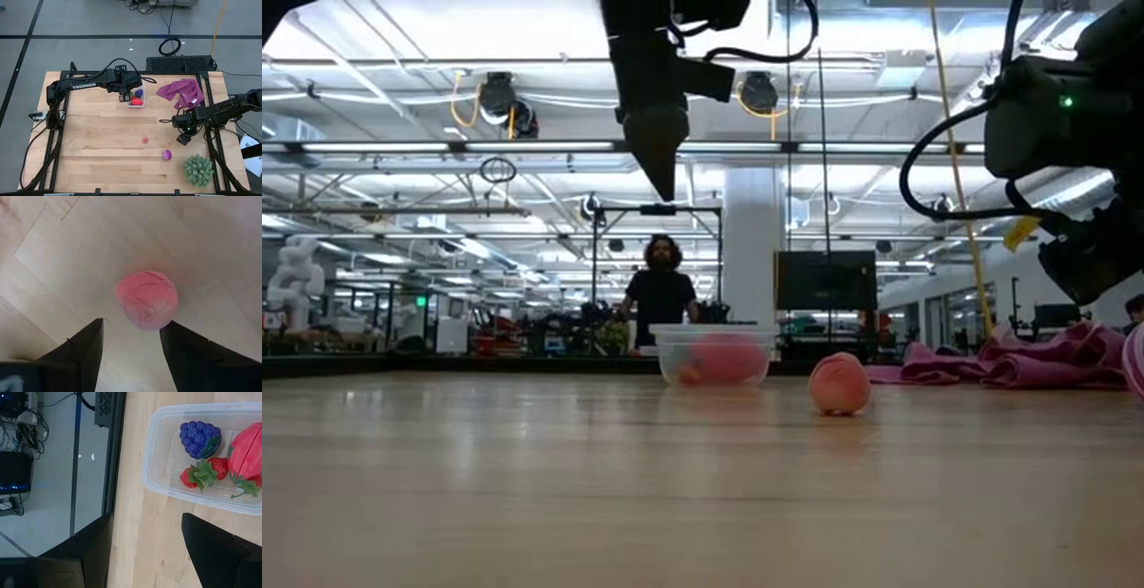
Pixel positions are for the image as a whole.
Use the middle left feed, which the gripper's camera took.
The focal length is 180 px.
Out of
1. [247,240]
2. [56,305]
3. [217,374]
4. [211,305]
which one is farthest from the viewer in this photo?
[56,305]

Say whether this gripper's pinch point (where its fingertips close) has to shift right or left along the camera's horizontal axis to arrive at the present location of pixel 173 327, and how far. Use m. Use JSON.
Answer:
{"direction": "right", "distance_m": 0.021}

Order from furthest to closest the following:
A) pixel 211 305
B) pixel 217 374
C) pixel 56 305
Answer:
1. pixel 56 305
2. pixel 211 305
3. pixel 217 374

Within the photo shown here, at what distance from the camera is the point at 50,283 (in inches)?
4.72

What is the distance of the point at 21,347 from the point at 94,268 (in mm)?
141

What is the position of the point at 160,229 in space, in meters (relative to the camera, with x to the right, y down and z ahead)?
(0.014, -0.031, 0.086)

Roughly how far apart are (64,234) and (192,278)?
74 millimetres

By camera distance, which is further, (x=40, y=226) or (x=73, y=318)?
(x=73, y=318)

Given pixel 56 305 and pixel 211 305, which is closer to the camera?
pixel 211 305

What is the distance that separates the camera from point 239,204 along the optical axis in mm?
75

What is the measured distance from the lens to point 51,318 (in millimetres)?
141

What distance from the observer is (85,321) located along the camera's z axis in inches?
5.24

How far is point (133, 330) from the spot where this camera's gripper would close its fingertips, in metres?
0.02

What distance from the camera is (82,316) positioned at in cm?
13.1

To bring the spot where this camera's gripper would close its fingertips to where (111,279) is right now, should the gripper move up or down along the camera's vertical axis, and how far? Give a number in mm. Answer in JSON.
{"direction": "up", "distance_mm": 28}

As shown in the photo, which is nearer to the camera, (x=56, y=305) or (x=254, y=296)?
(x=254, y=296)

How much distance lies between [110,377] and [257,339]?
125 mm

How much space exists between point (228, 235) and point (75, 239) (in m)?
0.08

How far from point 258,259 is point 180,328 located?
0.153ft

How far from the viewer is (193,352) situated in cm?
7.0

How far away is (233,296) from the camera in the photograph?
0.319 ft

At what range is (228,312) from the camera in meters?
0.10

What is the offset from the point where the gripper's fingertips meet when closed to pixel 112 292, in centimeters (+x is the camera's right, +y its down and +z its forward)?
(-1.2, -2.0, 0.3)

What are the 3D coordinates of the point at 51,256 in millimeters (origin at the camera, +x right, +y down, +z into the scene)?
(-51, -24, 107)

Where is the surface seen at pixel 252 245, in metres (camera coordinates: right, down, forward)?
(0.053, -0.021, 0.082)

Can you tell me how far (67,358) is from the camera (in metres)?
0.06

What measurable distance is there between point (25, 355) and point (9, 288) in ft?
0.31
